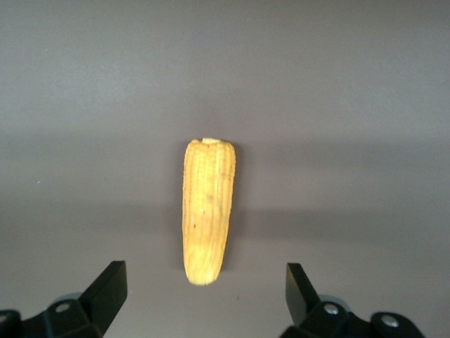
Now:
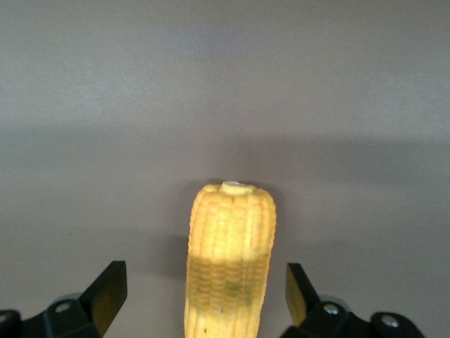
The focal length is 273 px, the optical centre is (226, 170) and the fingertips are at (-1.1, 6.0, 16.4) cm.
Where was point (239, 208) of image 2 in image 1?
[211, 149]
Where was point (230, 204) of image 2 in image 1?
[206, 148]
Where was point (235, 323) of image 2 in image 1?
[212, 231]
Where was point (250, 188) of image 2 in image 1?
[219, 140]
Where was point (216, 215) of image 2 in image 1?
[199, 154]
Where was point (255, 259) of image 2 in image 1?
[222, 180]
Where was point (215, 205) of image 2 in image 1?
[198, 149]
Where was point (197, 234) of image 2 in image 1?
[188, 168]
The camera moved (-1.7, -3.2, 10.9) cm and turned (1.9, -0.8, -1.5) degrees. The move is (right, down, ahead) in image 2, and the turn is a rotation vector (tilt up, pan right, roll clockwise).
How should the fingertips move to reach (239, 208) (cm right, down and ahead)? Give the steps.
Match in image 1: (211, 149)
Lens distortion: small
Without the rotation = (211, 149) rotated by (-1.9, 0.8, 1.5) degrees = (215, 158)
Disparity in y = 158 − 208 = -50 px
Pixels from centre = 158 − 170 = -12 px
Depth = (focal length × move down − pixels from centre × move ahead) / disparity = (273 × (-3.2) − (-12) × 10.9) / (-50) = (-873.6 − (-130.8)) / (-50) = -742.8 / (-50) = 14.9 cm
Right of the camera = (x − centre x) × depth / focal length = (239 − 226) × 14.9 / 273 = 0.7 cm
Down from the camera = (y − centre y) × depth / focal length = (208 − 170) × 14.9 / 273 = 2.1 cm
From the fingertips = (right, down, depth) − fingertips = (0.7, 2.1, 14.9) − (-1.1, 6.0, 16.4) = (1.8, -3.9, -1.5) cm
Would closing now pinch that exact spot? no
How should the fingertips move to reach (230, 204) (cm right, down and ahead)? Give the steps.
Match in image 1: (206, 148)
Lens distortion: small
Without the rotation = (206, 148) rotated by (-1.9, 0.8, 1.5) degrees = (210, 157)
Disparity in y = 157 − 204 = -47 px
Pixels from centre = 157 − 170 = -13 px
Depth = (focal length × move down − pixels from centre × move ahead) / disparity = (273 × (-3.2) − (-13) × 10.9) / (-47) = (-873.6 − (-141.7)) / (-47) = -731.9 / (-47) = 15.6 cm
Right of the camera = (x − centre x) × depth / focal length = (230 − 226) × 15.6 / 273 = 0.2 cm
Down from the camera = (y − centre y) × depth / focal length = (204 − 170) × 15.6 / 273 = 1.9 cm
From the fingertips = (right, down, depth) − fingertips = (0.2, 1.9, 15.6) − (-1.1, 6.0, 16.4) = (1.3, -4.1, -0.8) cm
Would closing now pinch that exact spot? no
